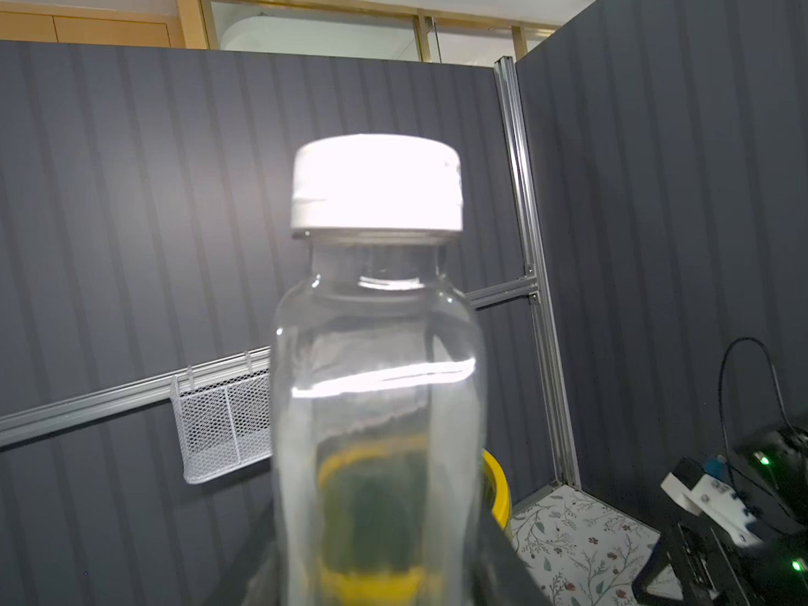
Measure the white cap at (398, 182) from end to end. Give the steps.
Real size ≈ 3.4 cm
Endpoints: (293, 181), (460, 183)
Size in the image = √((460 - 293)² + (183 - 181)²) = 167 px
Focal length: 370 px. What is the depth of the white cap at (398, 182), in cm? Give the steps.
Distance from the camera = focal length × real size / size in the image = 370 × 3.4 / 167 = 7.5 cm
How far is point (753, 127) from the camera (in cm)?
51.6
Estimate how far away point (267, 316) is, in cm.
63.5
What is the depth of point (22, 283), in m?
0.50
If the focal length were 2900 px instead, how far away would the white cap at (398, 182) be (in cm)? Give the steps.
Distance from the camera = focal length × real size / size in the image = 2900 × 3.4 / 167 = 59.0 cm
